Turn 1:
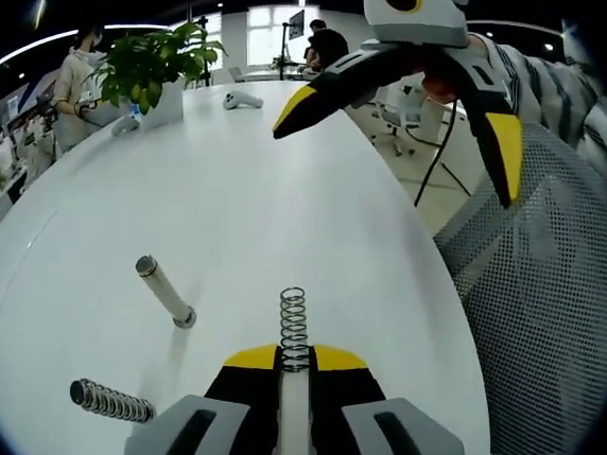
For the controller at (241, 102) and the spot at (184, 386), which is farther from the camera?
the controller at (241, 102)
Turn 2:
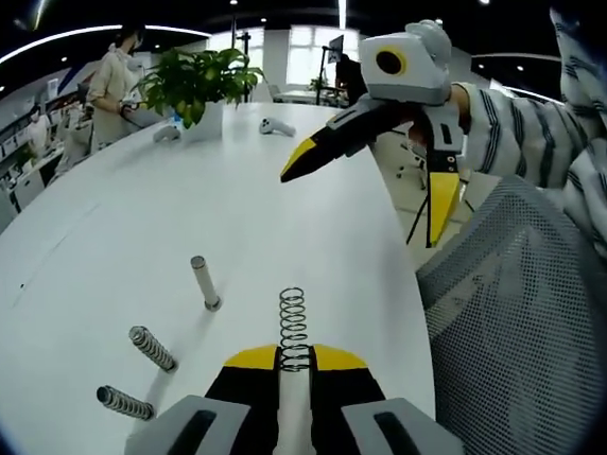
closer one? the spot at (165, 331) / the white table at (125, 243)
the spot at (165, 331)
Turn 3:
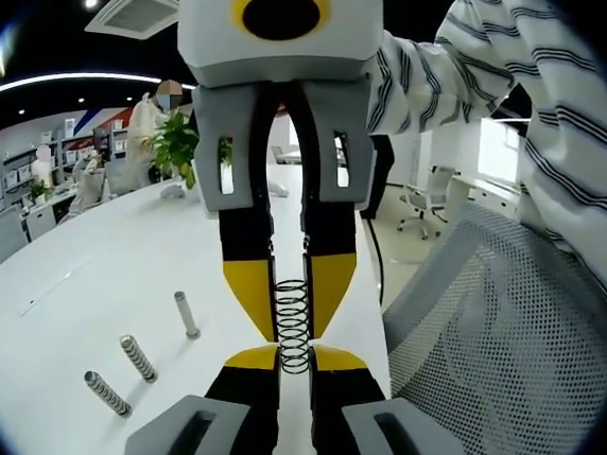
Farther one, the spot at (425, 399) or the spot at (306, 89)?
the spot at (425, 399)
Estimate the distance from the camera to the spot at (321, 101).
9.1 centimetres
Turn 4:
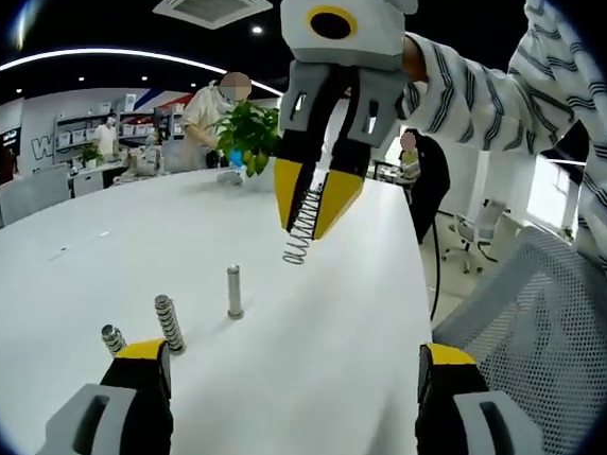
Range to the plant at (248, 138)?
66.9 centimetres
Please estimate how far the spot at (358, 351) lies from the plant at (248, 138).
67.1 centimetres
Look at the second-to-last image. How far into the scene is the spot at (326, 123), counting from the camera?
9.2 centimetres
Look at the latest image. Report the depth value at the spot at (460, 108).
15.8 centimetres
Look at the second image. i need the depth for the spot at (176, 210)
31.2 centimetres
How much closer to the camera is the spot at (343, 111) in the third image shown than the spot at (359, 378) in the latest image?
6.3 centimetres
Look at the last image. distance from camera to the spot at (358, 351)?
18.5 centimetres
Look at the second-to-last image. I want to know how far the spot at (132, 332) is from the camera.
19.0 centimetres
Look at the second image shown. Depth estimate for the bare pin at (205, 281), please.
16.5 centimetres
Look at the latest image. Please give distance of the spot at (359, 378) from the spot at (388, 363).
3.7 centimetres
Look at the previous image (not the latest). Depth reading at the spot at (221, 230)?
9.2 centimetres
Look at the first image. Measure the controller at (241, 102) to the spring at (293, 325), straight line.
64.2 centimetres
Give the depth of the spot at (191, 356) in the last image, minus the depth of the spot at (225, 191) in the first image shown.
-8.6 centimetres
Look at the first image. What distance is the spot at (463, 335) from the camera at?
12.1 centimetres
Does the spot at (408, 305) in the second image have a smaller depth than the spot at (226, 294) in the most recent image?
yes
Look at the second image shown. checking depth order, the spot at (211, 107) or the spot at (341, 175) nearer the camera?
the spot at (341, 175)
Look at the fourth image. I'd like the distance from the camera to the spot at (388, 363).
17.1 centimetres
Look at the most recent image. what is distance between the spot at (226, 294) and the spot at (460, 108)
32.5 centimetres
